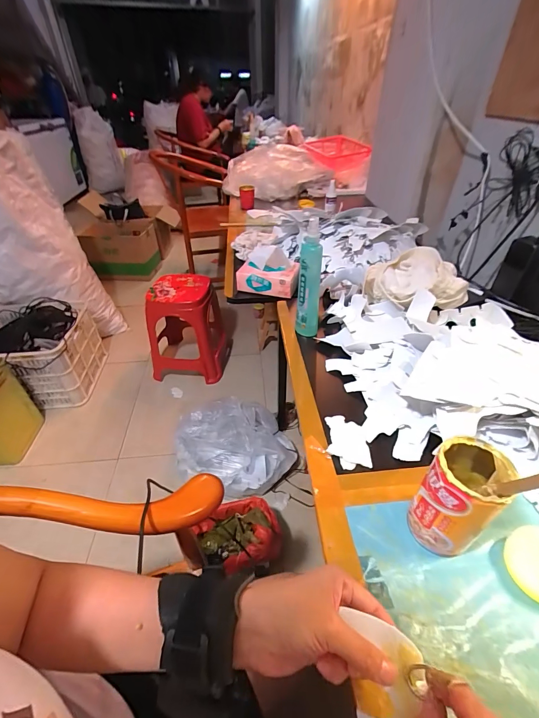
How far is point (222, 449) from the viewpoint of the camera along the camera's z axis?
1174 mm

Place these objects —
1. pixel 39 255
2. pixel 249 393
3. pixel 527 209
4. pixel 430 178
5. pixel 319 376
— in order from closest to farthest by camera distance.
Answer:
pixel 319 376
pixel 527 209
pixel 430 178
pixel 39 255
pixel 249 393

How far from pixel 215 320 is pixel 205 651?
163.6 cm

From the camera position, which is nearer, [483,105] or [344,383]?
[344,383]

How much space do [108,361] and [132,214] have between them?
3.285 ft

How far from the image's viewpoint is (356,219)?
0.782 m

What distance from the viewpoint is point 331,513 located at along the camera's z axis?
39.0 cm

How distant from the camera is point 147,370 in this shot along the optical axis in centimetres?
168.0

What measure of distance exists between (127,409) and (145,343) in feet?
1.556

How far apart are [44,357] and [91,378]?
0.981 ft

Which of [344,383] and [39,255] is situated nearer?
[344,383]

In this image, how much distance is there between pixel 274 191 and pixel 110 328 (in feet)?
3.570

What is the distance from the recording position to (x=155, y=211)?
2301 millimetres

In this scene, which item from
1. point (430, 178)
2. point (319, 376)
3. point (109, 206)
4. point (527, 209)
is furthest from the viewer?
point (109, 206)

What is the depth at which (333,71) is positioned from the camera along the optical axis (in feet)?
3.807

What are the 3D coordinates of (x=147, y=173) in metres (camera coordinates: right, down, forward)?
(-0.872, -1.328, 2.373)

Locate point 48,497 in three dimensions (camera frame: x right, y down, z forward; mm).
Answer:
(-287, 180, 430)

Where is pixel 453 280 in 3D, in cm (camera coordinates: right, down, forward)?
(33.4, -14.2, 60.0)

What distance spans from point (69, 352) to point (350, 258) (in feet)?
3.814

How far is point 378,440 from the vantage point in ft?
1.516

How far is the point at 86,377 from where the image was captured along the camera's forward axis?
147.6 cm

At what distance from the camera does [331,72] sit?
3.846 ft
